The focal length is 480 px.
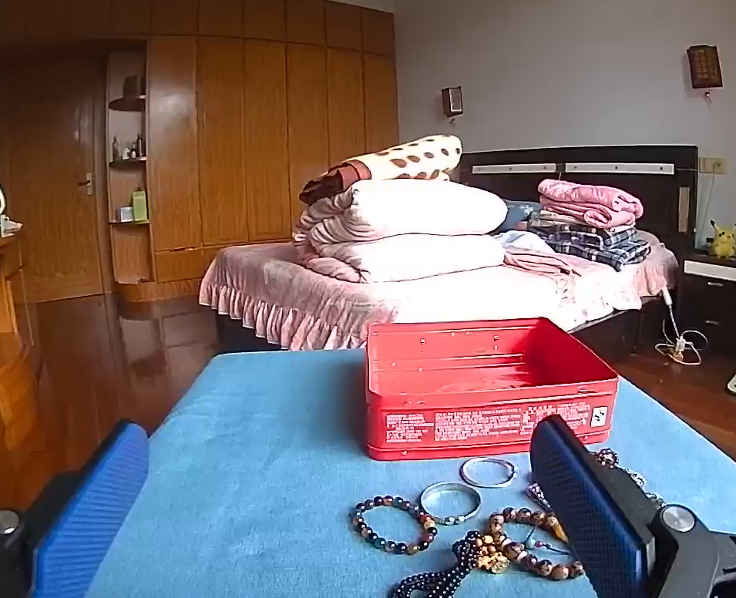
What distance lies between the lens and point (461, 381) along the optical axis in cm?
59.9

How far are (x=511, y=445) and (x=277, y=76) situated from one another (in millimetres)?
3861

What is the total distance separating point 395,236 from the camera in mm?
1506

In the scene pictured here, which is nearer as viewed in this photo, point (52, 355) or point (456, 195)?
point (456, 195)

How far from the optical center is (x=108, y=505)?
82 millimetres

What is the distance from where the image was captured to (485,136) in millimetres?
3477

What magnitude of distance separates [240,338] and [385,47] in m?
3.214

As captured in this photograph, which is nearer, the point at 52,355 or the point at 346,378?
the point at 346,378

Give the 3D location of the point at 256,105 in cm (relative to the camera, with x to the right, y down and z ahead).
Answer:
(-89.8, -157.3, 356.2)

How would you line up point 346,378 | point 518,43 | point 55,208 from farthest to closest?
point 55,208, point 518,43, point 346,378

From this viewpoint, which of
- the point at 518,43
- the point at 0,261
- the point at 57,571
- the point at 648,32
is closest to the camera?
the point at 57,571

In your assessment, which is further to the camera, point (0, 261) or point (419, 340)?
point (0, 261)

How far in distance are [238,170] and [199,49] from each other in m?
1.064

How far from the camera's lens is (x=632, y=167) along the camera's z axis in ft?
8.091

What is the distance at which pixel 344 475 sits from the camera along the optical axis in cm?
40.2

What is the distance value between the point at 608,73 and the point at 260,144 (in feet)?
8.827

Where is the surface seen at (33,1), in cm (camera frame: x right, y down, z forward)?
(-252.0, -227.3, 239.3)

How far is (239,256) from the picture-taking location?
2.268 metres

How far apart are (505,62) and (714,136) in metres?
1.707

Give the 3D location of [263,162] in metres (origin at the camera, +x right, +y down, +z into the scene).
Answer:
(-0.843, -1.117, 3.696)

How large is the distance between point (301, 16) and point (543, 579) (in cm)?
431.8

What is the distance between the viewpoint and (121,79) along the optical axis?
3.143 m

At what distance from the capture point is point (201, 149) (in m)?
3.402
